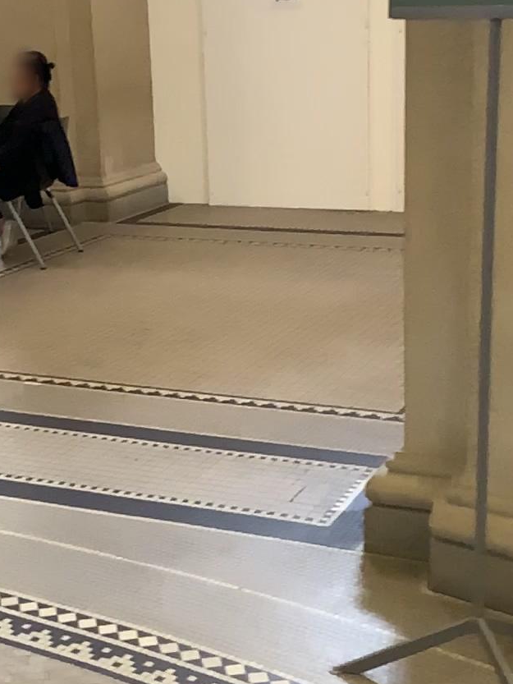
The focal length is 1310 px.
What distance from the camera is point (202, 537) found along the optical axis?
12.1ft

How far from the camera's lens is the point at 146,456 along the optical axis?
4.35 m

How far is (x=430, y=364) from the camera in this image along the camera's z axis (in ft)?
11.2

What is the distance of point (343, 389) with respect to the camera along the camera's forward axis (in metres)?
4.81

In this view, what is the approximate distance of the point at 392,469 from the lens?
360 cm

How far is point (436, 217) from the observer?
3259mm
